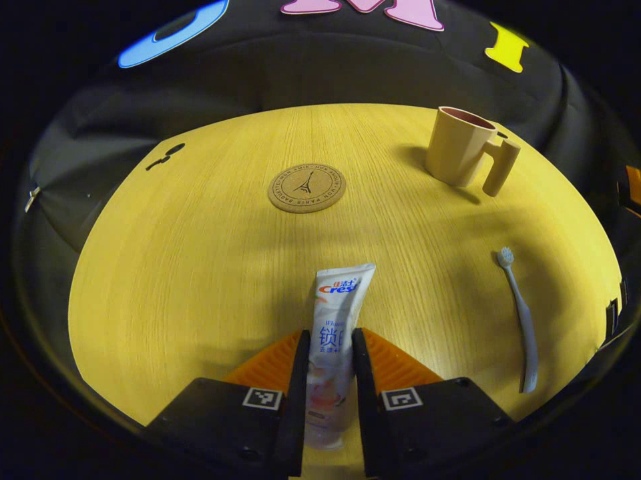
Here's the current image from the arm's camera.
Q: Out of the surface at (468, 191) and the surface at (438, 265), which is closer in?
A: surface at (438, 265)
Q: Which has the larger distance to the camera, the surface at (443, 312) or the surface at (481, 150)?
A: surface at (481, 150)
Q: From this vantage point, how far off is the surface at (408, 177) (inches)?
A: 9.9
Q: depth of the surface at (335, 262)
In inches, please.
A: 7.3
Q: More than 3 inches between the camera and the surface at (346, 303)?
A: Yes
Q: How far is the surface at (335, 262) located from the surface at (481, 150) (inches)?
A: 8.7
